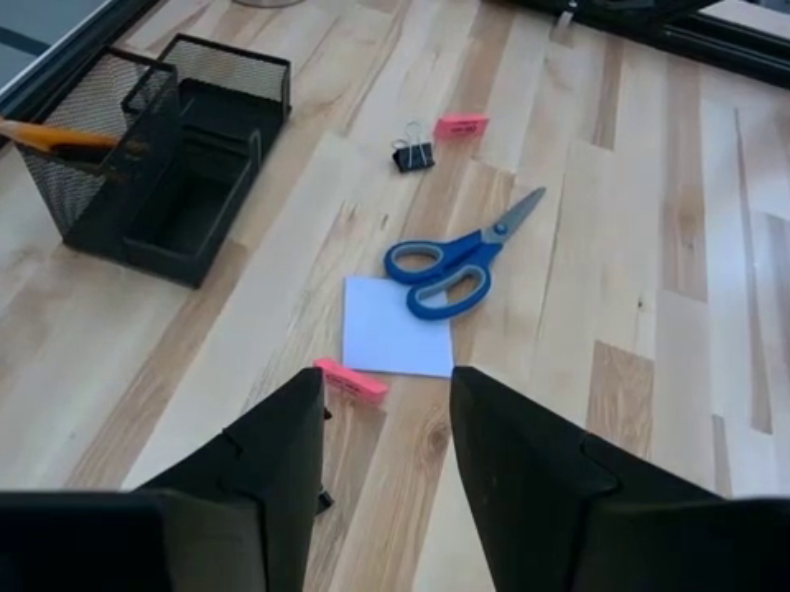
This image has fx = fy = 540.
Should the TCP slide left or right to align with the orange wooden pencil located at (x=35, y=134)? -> left
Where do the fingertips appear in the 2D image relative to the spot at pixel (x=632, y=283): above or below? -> below
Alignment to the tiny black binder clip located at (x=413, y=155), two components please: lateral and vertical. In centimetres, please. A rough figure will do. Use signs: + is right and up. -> +5, +2
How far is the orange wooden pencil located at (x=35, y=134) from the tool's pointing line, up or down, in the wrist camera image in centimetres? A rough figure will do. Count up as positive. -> +4
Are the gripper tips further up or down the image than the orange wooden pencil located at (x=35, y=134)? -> down
